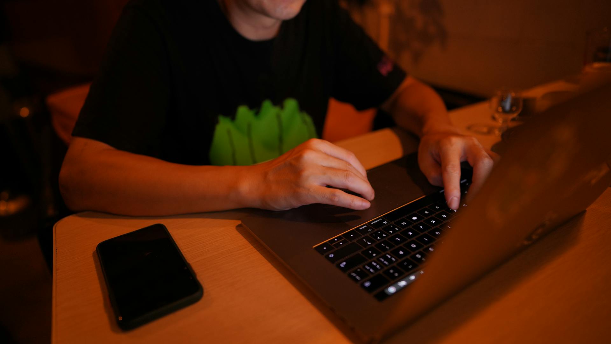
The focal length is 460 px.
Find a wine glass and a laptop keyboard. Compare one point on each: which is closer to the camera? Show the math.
Wine glass: at (505, 108), depth ~ 107.9 cm
Laptop keyboard: at (392, 244), depth ~ 61.3 cm
Depths: 61.3 < 107.9
Closer: laptop keyboard
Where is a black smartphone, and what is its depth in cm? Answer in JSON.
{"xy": [146, 276], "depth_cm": 58.8}
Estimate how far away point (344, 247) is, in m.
0.62
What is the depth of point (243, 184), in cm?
72.9
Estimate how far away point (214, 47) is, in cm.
105.8
